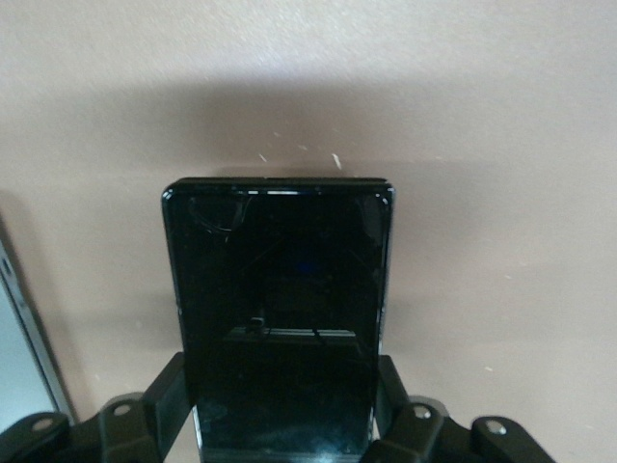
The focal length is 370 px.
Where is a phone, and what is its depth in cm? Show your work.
Pixel: (280, 259)
Endpoints: (180, 320), (382, 320)
Size in the image = 382 − 180 = 202 px
Real size ≈ 6.6 cm
Distance = focal length × real size / size in the image = 370 × 6.6 / 202 = 12.1 cm
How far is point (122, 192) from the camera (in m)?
0.152
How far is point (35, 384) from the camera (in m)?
0.180
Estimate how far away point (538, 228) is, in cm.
16.1
